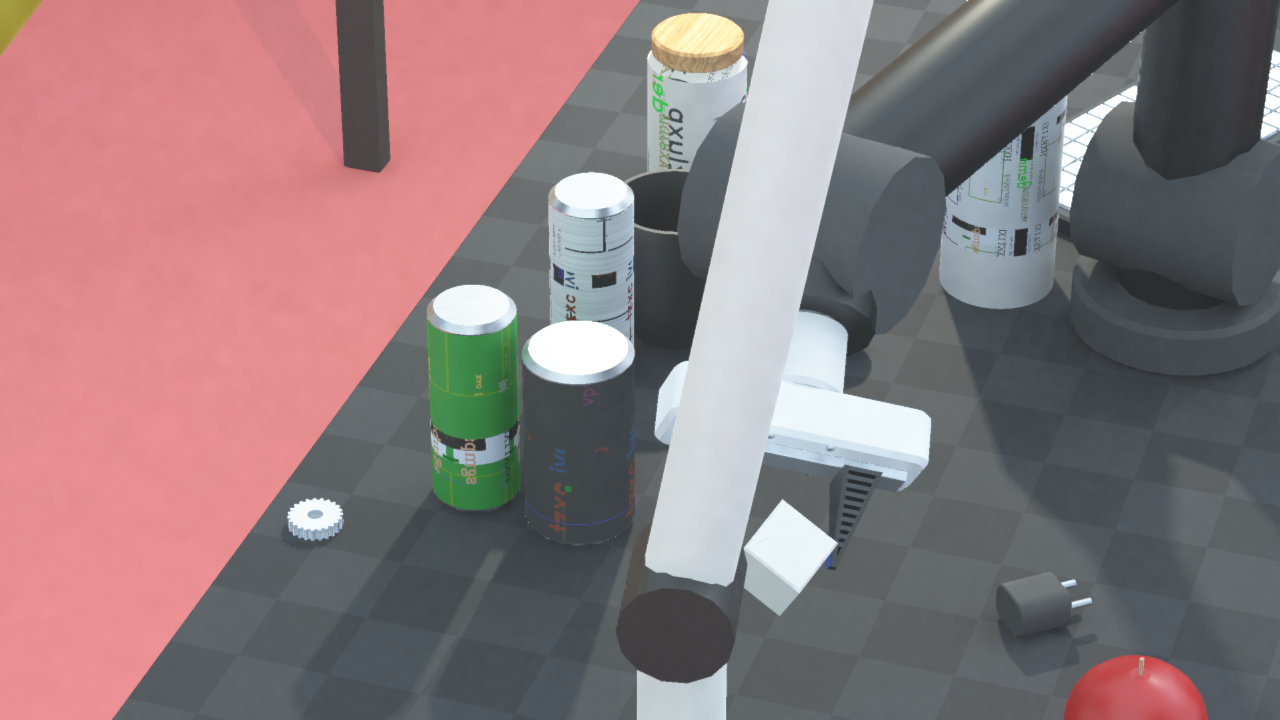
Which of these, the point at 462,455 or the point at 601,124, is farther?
the point at 601,124

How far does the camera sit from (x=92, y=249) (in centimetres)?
421.3

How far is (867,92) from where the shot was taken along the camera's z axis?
6.583 feet

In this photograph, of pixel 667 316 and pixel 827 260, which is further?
pixel 667 316

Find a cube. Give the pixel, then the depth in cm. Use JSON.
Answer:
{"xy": [784, 557], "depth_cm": 188.1}

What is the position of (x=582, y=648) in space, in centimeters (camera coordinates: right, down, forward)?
(-3.3, 16.5, 202.4)

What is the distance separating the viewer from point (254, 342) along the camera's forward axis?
13.260 feet

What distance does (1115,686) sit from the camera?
1.883 meters

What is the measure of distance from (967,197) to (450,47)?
2.411 metres

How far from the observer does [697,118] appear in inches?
94.69

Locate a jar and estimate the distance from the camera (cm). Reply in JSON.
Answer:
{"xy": [691, 84], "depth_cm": 239.1}

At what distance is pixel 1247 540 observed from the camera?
211.2 cm

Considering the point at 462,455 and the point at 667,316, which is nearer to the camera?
the point at 462,455

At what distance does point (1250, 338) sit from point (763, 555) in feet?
1.675

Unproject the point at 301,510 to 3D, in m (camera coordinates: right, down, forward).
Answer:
(-0.203, 0.090, 2.125)

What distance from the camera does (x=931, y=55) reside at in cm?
201.7

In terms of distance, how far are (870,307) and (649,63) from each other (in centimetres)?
50.9

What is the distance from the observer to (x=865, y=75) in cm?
260.0

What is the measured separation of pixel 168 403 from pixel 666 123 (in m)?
1.628
